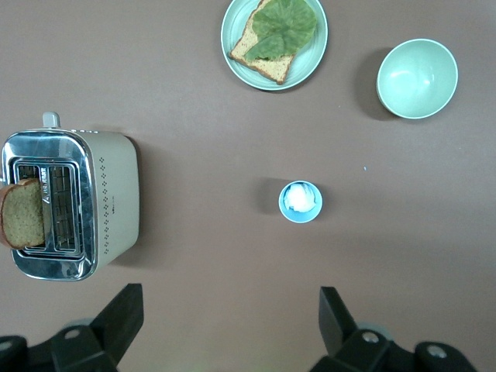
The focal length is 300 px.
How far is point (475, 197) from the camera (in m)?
0.59
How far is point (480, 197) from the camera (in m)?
0.59
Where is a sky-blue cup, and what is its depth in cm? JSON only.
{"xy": [298, 217], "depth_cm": 57.7}
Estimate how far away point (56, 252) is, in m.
0.51
